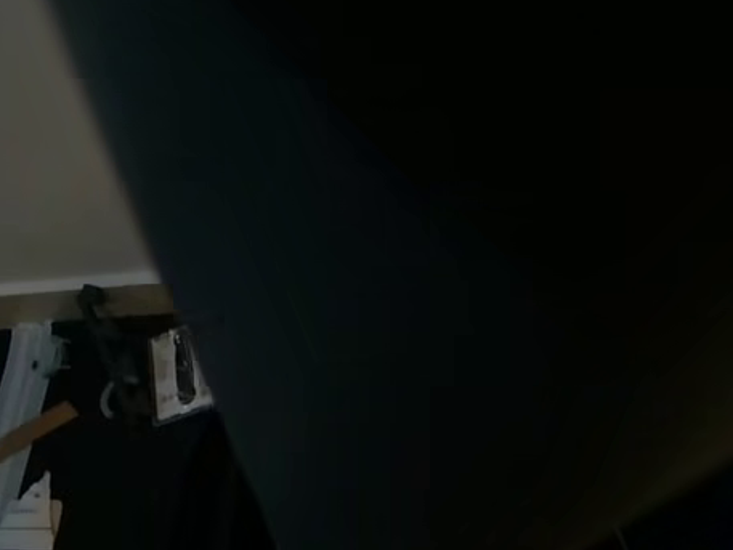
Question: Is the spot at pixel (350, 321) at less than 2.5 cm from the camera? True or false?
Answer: False.

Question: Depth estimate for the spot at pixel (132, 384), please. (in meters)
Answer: 0.782 m from the camera.

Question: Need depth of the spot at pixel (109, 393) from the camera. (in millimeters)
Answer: Its depth is about 794 mm.

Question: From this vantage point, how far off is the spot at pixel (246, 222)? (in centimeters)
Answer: 4.9 cm, roughly.

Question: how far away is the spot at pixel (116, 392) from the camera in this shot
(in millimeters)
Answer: Roughly 780 mm.

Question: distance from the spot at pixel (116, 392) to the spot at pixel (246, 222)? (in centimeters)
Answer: Around 80.3 cm.

